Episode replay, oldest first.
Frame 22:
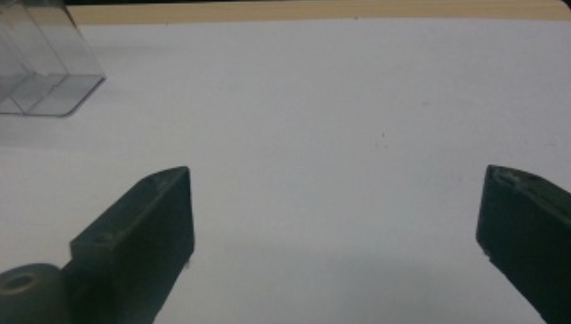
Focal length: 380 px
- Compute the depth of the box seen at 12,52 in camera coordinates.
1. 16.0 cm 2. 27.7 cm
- 2. 27.7 cm
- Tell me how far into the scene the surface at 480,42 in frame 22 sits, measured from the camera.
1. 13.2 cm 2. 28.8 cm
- 2. 28.8 cm
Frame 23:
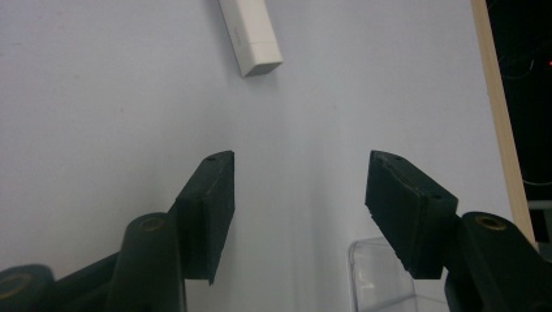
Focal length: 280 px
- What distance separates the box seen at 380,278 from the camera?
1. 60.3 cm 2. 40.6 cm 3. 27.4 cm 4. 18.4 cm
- 4. 18.4 cm
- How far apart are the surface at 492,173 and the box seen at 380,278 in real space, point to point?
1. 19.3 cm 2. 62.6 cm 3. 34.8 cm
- 1. 19.3 cm
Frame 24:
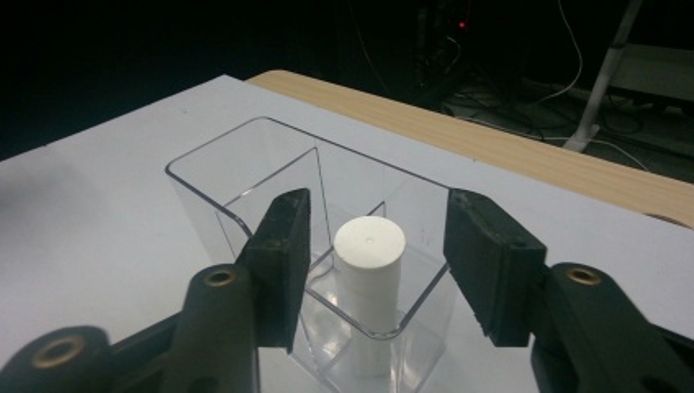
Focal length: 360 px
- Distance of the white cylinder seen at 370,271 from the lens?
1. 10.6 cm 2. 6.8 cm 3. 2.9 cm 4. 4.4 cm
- 1. 10.6 cm
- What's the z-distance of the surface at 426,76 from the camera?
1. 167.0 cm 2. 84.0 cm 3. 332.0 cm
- 1. 167.0 cm
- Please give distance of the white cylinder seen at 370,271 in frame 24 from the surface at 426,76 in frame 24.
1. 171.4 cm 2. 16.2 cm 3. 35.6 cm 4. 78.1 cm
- 1. 171.4 cm
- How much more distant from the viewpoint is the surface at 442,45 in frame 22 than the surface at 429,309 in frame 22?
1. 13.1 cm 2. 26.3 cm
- 1. 13.1 cm
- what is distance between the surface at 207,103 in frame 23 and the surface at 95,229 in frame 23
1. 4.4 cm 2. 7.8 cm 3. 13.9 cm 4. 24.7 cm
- 2. 7.8 cm
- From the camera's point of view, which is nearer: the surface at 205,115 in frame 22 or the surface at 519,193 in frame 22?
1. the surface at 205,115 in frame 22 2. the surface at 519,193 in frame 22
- 2. the surface at 519,193 in frame 22
